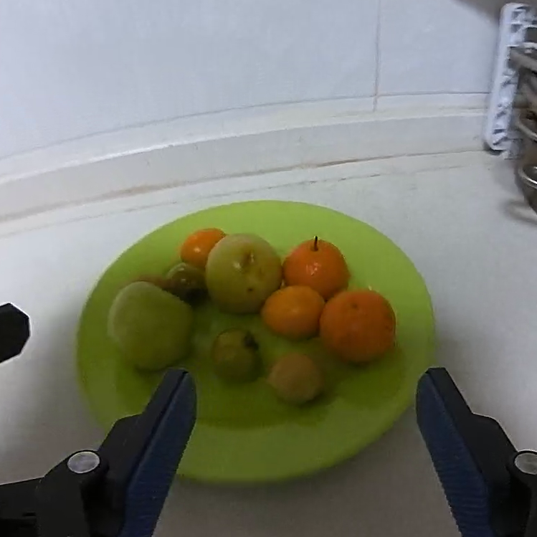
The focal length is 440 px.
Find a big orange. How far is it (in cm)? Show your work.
Location: (357, 320)
Edge pixels: (320, 326), (396, 326)
Size in the image = 396 - 320 = 76 px
Physical size ≈ 4.0 cm
Depth = focal length × physical size / size in the image = 440 × 4.0 / 76 = 23.2 cm
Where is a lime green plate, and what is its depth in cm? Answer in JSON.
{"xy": [246, 437], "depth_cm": 20.7}
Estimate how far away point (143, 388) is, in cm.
22.8
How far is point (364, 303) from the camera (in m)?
0.229
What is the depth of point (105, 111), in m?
0.360
